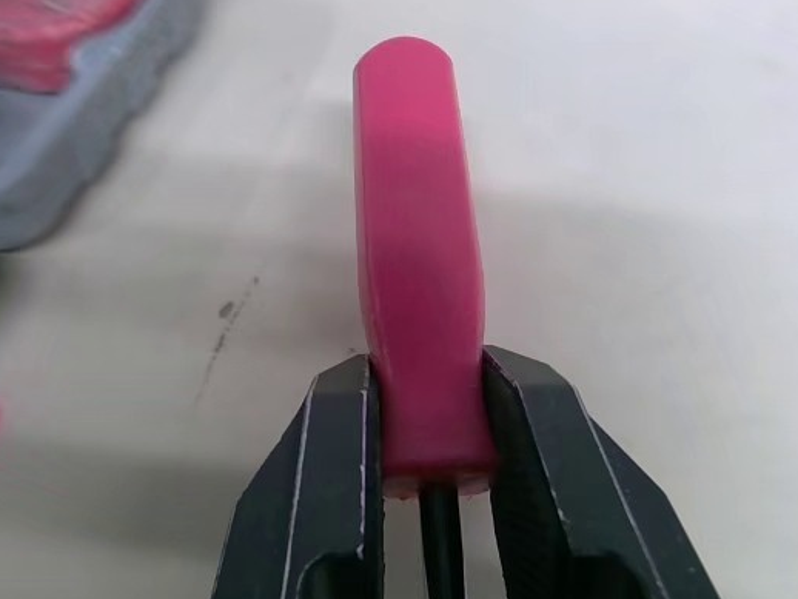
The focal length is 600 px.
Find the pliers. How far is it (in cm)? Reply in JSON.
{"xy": [435, 419], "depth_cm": 8.2}
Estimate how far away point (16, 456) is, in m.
0.112
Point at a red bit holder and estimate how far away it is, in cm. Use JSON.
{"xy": [418, 236], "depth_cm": 9.5}
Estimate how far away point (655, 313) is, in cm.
13.2
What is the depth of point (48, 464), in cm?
11.2
